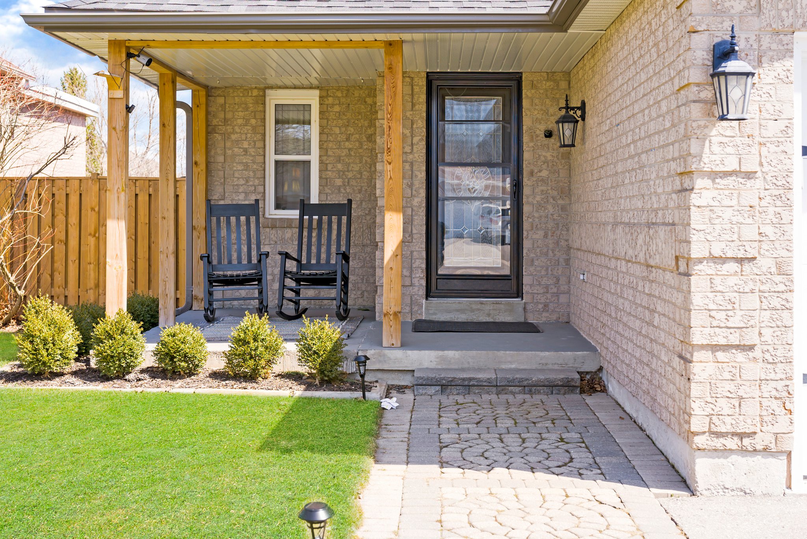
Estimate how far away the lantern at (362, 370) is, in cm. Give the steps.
Edge pixels: (367, 356), (363, 399)
True span ≈ 30.1 cm
Span in pixels = √((367 − 363)² + (399 − 356)²) = 43 px
Focal length ≈ 1030 px
Depth = focal length × true span / span in pixels = 1030 × 30.1 / 43 = 721.0 cm
